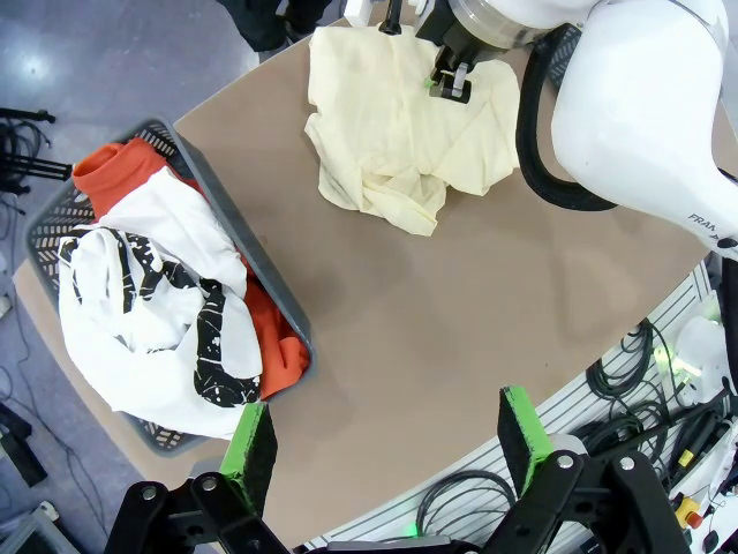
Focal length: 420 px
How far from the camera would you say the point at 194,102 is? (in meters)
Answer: 1.261 m
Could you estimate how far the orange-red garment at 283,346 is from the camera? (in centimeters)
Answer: 37.8 cm
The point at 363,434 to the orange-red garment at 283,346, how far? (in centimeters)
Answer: 23.1 cm
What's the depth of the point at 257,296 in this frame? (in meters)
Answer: 0.412 m
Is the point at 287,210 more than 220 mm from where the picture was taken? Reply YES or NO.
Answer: YES
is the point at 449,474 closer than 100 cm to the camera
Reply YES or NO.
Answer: YES
